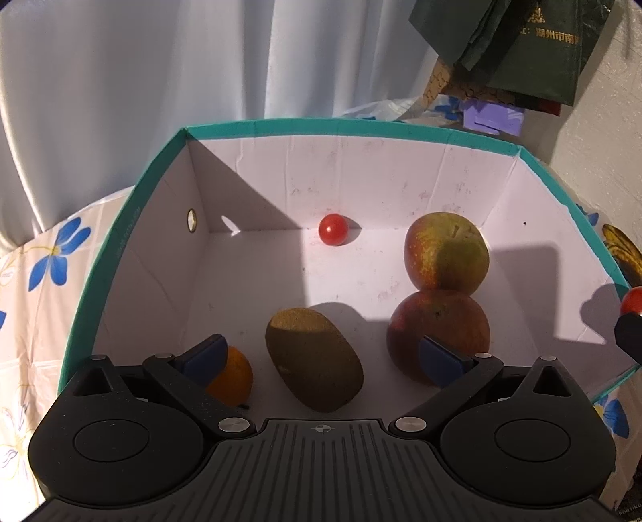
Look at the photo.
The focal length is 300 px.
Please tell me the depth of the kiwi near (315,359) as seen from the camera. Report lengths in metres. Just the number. 0.161
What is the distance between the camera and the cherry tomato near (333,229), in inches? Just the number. 10.0
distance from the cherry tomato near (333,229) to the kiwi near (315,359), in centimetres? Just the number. 12.5
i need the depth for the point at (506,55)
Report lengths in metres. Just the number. 0.226
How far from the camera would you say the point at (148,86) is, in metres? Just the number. 0.264
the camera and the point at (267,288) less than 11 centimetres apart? nope
